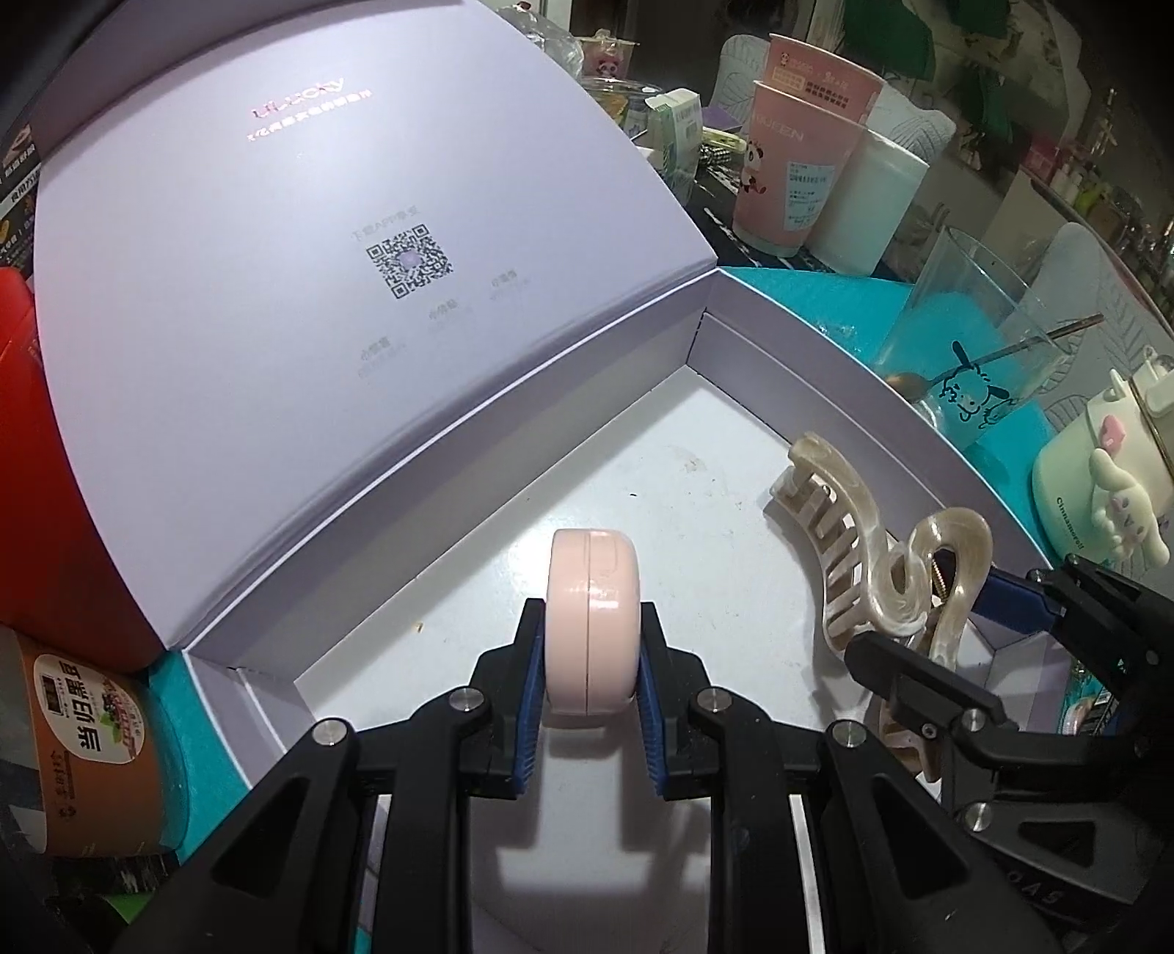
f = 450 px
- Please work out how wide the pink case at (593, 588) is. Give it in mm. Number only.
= 20
